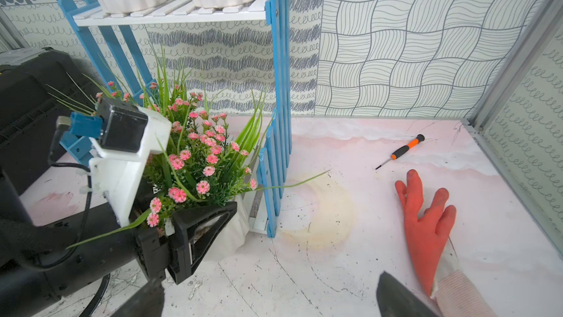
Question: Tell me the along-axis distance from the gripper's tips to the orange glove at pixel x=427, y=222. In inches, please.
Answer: 7.6 inches

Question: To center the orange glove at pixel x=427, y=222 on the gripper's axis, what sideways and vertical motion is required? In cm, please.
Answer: right: 23.4 centimeters, down: 12.8 centimeters

